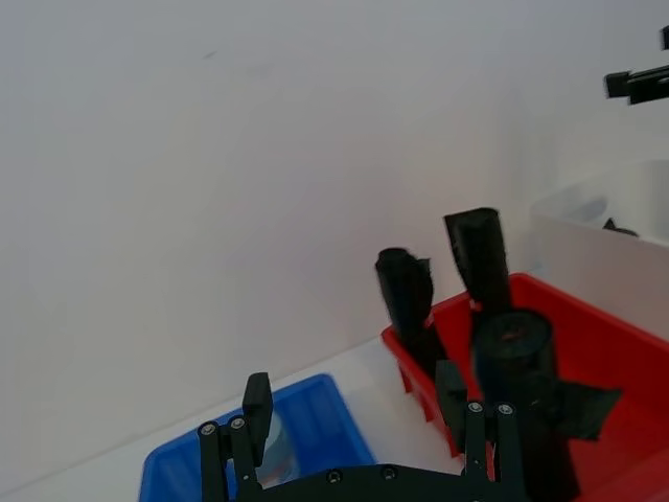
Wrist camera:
Say how far the surface at column 89, row 408 is from the surface at column 231, row 49. In mm, please.

423 millimeters

What's the distance to the surface at column 9, row 269 from the camera position? In mm, please.

403 millimeters

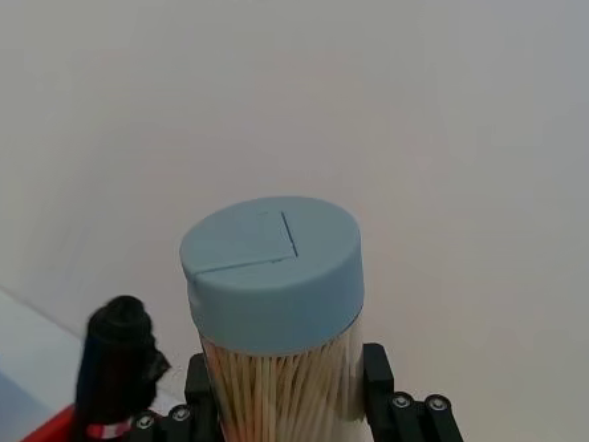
Say how far the surface at column 516, row 280 is from the surface at column 544, row 158. In mm, please.

78 millimeters

What's the distance to the surface at column 516, row 280 from the camera position? In mm, please.

332 millimeters

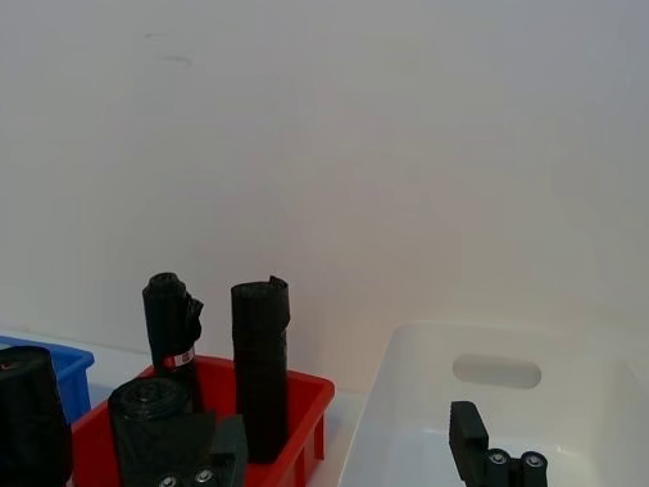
Say how far the surface at column 594, row 115 is from the surface at column 558, row 80. In mm, please.

42 millimeters

What's the distance to the surface at column 334, row 333 from the camera position? In mm, please.

551 millimeters

